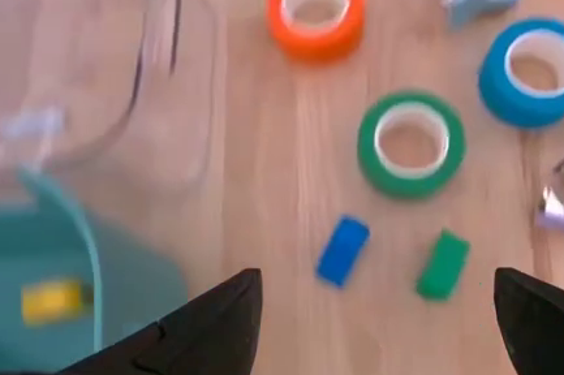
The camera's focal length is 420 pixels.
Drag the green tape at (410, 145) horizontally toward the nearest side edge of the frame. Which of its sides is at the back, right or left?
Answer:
left
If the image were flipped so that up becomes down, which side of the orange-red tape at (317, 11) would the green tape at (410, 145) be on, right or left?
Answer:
right
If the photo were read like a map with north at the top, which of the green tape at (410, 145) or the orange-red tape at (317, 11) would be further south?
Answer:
the green tape
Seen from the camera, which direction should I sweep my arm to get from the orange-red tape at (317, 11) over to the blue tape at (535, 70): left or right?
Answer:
right
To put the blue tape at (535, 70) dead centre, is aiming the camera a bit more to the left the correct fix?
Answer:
no
